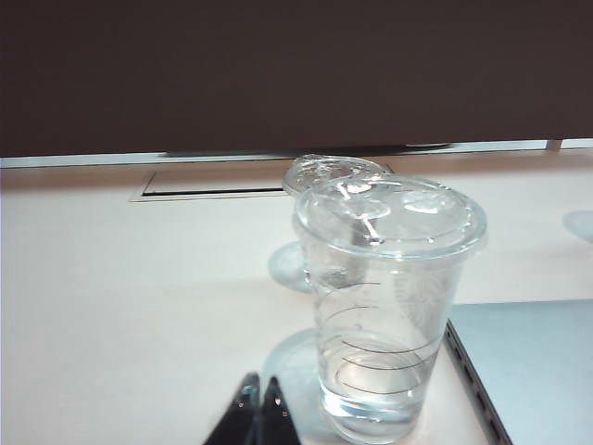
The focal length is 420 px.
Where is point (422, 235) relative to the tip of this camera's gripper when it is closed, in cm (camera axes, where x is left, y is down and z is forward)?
(-6.4, -3.2, 10.2)

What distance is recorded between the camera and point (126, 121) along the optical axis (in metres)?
0.66

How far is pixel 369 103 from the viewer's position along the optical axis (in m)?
0.68

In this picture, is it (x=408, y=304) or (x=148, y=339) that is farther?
(x=148, y=339)

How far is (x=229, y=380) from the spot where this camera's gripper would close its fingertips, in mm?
226

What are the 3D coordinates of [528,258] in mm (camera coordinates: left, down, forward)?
(-236, 36, 446)

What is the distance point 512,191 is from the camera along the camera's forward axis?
1.968 feet

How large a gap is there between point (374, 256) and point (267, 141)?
537mm

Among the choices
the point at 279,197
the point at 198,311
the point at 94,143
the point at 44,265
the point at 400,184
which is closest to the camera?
the point at 400,184

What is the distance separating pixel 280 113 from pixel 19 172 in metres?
0.42

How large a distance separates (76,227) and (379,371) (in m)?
0.43

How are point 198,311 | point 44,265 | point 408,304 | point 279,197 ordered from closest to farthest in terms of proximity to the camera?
1. point 408,304
2. point 198,311
3. point 44,265
4. point 279,197

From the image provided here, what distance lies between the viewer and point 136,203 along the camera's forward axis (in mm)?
568

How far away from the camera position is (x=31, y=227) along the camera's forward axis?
0.51 m

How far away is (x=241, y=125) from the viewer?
675 mm

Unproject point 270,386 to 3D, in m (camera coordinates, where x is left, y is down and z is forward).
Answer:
(0.024, 0.115, 0.299)

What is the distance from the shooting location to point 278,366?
31.4 centimetres

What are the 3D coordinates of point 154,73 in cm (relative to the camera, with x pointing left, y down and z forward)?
(22.1, -22.0, 62.1)

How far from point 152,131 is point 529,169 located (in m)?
0.60

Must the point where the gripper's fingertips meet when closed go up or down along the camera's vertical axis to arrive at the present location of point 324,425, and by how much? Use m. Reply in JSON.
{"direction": "down", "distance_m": 0.092}

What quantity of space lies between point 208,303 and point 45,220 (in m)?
0.29

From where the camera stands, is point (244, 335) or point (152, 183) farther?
point (152, 183)

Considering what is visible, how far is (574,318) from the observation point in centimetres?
32.7

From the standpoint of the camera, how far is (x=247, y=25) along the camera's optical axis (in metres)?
0.60

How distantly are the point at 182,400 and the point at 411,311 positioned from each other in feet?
0.57

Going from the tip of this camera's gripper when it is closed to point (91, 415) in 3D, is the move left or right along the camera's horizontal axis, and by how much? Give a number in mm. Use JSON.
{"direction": "left", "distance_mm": 131}
